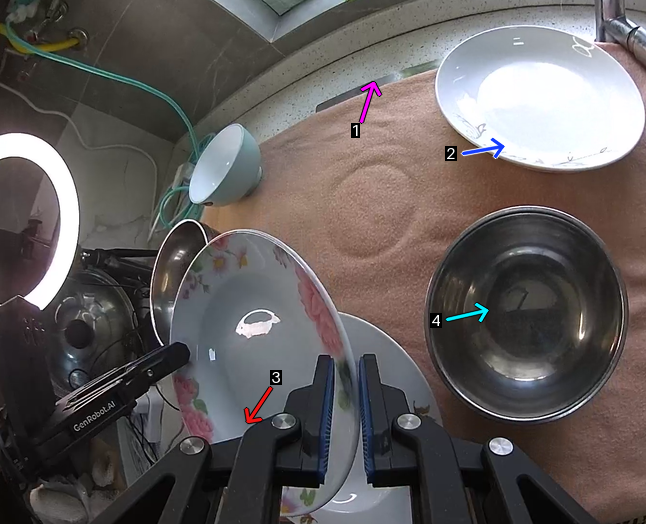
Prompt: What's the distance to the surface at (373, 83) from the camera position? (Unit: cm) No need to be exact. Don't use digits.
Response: Thirty-three centimetres

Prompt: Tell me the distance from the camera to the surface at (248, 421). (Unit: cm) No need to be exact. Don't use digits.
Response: Eighteen centimetres

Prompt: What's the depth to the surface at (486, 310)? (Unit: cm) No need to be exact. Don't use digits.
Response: Sixteen centimetres

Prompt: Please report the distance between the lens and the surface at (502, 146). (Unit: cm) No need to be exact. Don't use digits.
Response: Eighteen centimetres

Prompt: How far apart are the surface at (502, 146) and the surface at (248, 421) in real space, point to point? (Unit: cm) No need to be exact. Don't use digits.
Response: Twenty-seven centimetres

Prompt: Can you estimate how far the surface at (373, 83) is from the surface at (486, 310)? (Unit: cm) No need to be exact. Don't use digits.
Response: Thirty-two centimetres

